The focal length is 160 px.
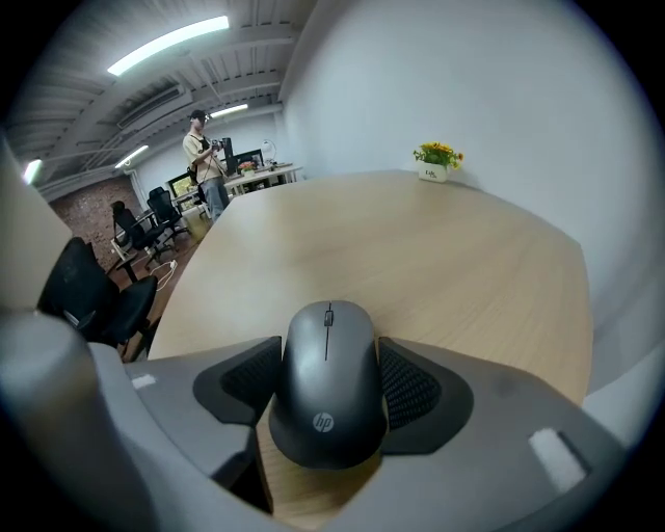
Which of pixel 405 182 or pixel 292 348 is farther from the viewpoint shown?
pixel 405 182

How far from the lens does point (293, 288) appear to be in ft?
0.544

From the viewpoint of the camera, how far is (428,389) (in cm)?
4.6

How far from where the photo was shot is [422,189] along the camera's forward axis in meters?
0.458

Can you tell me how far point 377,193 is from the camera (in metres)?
0.432

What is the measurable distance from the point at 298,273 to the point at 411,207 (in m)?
0.302

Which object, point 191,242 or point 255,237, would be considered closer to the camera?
point 255,237

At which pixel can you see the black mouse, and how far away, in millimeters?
(326, 391), 68 millimeters

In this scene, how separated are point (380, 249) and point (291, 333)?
15.7 cm

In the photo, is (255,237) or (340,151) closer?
(255,237)

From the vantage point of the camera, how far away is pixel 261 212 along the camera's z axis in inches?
15.67

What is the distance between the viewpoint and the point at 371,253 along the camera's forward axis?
0.666 ft

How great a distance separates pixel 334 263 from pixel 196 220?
494.5 centimetres

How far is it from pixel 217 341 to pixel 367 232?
0.243 metres

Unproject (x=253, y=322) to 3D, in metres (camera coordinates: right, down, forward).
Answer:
(-0.075, 0.056, 0.134)

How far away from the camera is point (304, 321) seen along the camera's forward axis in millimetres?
98

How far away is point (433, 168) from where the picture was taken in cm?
54.0

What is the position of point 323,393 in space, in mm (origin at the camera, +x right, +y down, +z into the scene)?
(-5, 67, 67)
